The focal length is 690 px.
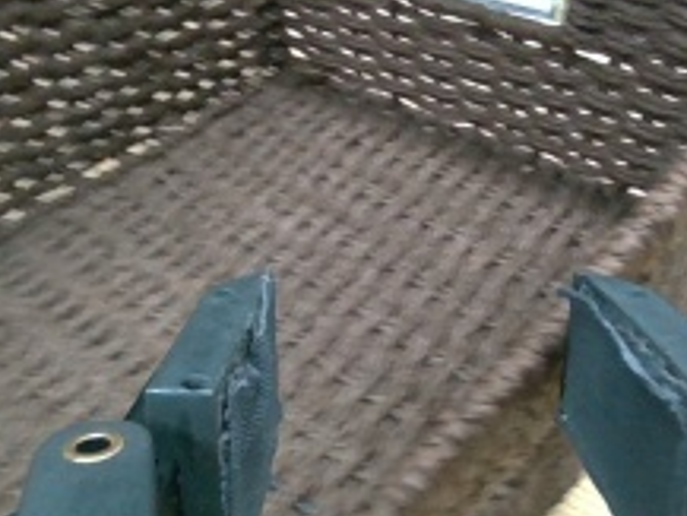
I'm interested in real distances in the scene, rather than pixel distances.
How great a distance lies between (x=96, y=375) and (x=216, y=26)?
0.178 metres

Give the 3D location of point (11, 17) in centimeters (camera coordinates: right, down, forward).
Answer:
(-12.8, -9.3, 27.1)

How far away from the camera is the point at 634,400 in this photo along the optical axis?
83 millimetres

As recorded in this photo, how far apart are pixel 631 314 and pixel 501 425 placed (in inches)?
1.09

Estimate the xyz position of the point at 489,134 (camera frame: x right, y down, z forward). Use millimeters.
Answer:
(66, -56, 312)

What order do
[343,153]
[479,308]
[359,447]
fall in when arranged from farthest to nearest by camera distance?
[343,153]
[479,308]
[359,447]

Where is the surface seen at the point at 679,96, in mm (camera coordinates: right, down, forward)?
(126, -60, 255)

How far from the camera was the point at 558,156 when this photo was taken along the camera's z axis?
0.970 feet

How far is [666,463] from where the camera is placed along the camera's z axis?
7.6 cm

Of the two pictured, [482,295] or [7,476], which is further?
[482,295]

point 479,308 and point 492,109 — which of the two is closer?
point 479,308

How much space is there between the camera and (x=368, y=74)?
340 mm

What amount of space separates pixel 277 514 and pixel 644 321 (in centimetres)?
14.9

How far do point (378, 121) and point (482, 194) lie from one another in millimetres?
71

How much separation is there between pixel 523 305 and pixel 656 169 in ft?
0.266

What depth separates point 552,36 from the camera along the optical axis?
0.901 feet

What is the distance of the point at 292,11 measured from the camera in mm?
348

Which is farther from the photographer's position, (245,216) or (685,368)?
(245,216)

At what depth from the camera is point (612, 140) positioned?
0.277m

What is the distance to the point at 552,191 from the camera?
293mm

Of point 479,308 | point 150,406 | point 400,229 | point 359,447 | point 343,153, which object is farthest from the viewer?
point 343,153

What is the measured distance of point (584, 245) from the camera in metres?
0.269

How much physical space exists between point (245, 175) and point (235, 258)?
0.167ft
